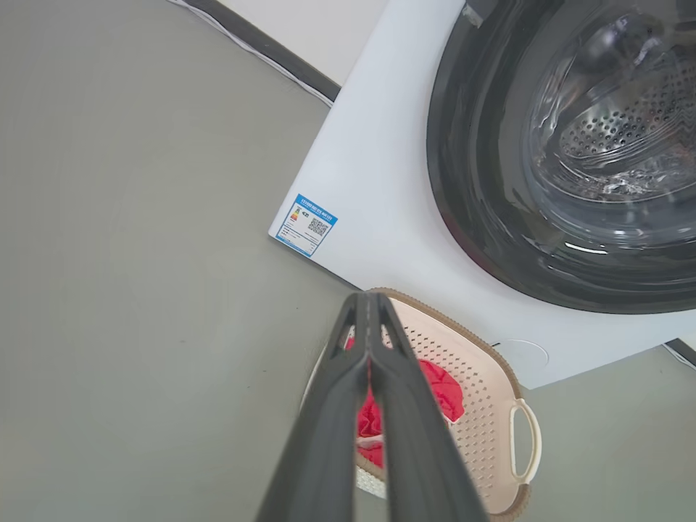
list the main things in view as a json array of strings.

["washing machine", "laundry basket", "red cloth", "gripper", "sticker label", "floor", "wall", "cable"]

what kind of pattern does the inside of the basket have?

lots of small holes

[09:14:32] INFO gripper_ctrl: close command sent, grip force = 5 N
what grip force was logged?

5 N

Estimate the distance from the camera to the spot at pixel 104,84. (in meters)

about 0.651 m

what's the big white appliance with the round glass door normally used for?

it's used for washing clothes.

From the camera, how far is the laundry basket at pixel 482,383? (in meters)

about 0.535 m

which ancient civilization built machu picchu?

machu picchu was built by the inca.

